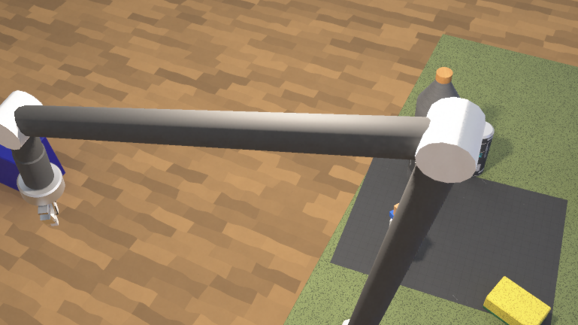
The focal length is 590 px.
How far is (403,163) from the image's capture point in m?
1.38

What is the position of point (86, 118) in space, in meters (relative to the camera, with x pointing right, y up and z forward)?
(-0.244, 0.053, 0.716)

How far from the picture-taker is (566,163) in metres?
1.35

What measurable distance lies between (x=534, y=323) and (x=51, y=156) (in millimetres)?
1910

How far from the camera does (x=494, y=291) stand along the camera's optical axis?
1113 millimetres

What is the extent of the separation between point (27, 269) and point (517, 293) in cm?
174.6

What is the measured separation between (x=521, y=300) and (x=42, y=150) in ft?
2.84

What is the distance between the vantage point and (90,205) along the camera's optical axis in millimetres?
2338

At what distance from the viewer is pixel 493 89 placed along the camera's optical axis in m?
1.52

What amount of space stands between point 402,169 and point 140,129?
81.2 cm

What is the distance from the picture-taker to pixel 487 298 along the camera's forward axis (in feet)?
3.63

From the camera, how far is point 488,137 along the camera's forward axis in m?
1.24

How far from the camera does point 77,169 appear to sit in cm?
246.6

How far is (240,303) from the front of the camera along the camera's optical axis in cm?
202.2

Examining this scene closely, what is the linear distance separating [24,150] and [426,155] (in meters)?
0.56

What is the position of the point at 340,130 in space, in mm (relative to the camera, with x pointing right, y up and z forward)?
(50, 31, 577)

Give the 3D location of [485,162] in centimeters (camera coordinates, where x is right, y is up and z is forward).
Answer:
(43.3, 0.1, 131.0)
